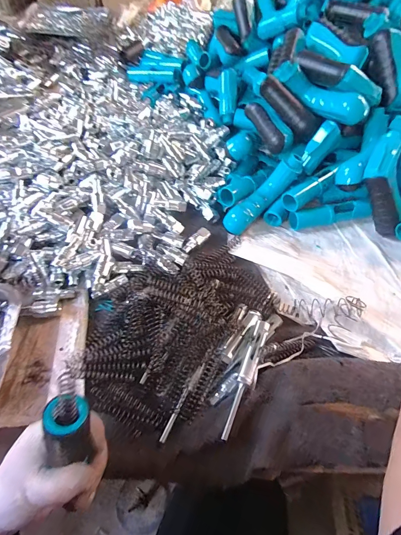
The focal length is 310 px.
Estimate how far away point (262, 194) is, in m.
0.451
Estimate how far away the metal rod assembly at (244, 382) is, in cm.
33.1
